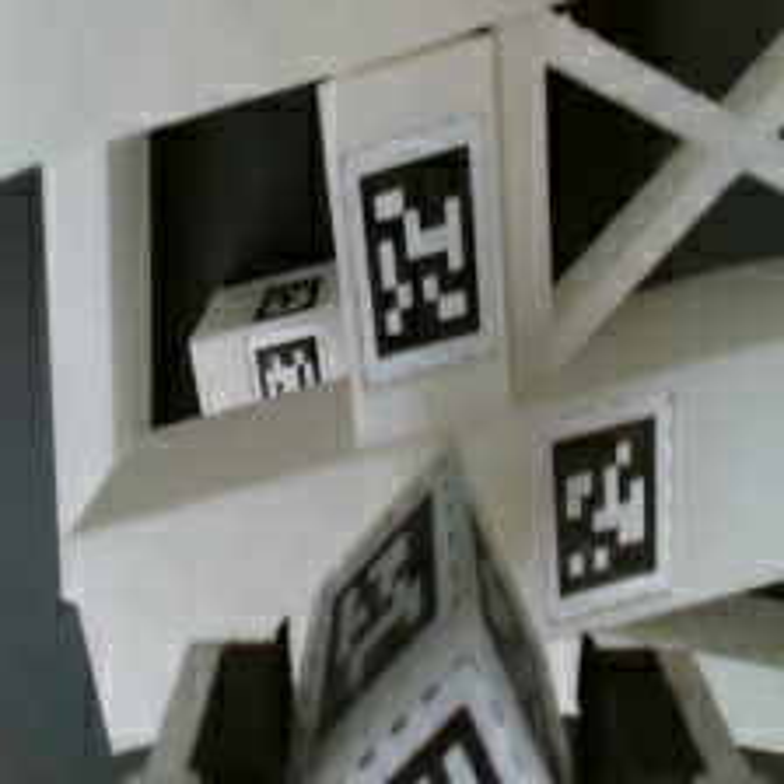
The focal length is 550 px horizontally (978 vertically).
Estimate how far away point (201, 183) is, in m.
0.19
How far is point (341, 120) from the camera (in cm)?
9.5
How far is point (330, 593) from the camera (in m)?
0.09
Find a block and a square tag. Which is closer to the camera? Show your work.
Block: pixel (267, 337), depth ~ 16.9 cm
Square tag: pixel (418, 204), depth ~ 9.8 cm
Comparison: 9.8 < 16.9
Closer to the camera: square tag
